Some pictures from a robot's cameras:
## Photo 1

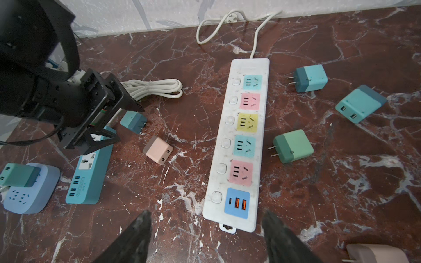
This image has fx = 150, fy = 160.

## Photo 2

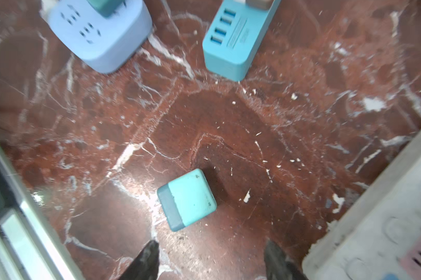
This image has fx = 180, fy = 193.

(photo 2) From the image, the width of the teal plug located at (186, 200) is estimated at 48 millimetres.
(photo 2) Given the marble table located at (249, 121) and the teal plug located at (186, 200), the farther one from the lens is the marble table.
